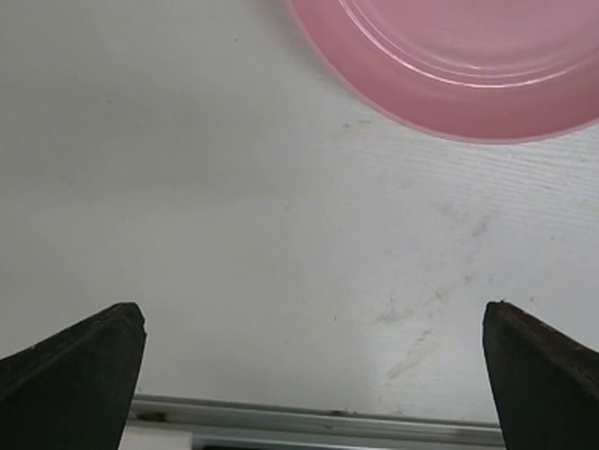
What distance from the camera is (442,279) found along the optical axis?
0.345 meters

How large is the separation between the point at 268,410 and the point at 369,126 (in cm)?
21.8

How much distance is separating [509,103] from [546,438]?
20.1 centimetres

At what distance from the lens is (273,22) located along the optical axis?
26.5 centimetres

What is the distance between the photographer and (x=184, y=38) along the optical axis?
26.9cm

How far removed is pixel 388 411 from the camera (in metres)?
0.413

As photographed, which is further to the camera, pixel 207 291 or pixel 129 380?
pixel 207 291

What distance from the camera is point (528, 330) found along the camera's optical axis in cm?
11.4

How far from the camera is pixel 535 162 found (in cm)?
30.1

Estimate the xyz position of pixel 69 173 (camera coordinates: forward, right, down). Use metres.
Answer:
(0.309, -0.114, -0.025)

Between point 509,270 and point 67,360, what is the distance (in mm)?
283

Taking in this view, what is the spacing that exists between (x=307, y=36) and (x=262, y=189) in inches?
3.61

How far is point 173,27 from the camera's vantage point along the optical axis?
0.266 meters

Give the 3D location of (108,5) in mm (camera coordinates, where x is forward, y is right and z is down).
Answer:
(262, -80, -92)

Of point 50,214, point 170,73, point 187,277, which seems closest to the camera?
point 170,73

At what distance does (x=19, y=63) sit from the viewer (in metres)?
0.277

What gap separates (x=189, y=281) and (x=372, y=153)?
0.419 feet

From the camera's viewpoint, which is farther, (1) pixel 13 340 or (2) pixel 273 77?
(1) pixel 13 340

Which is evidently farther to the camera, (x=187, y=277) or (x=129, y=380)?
(x=187, y=277)

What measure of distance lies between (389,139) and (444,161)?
3.1 centimetres

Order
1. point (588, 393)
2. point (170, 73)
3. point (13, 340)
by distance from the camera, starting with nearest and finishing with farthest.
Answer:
point (588, 393) < point (170, 73) < point (13, 340)

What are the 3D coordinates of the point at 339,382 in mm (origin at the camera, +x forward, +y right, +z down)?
(395, 27, 103)

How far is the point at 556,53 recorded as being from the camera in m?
0.269
